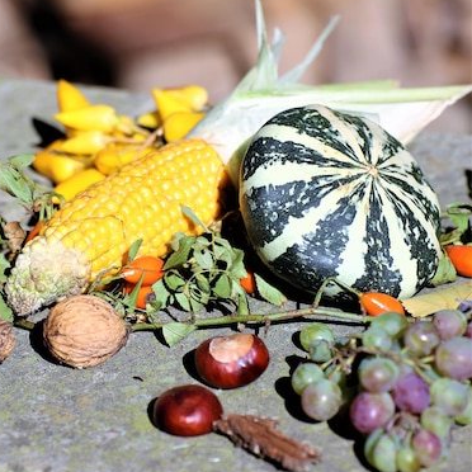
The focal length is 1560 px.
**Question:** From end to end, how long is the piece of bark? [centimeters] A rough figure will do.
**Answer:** Looks like 4 centimetres.

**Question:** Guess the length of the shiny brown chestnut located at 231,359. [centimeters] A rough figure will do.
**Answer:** That's around 3 centimetres.

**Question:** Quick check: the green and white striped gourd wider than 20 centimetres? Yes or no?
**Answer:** No.

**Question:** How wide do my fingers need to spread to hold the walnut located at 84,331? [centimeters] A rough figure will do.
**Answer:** 3 centimetres

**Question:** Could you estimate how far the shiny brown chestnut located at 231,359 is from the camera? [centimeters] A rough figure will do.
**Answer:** The depth is 69 centimetres.

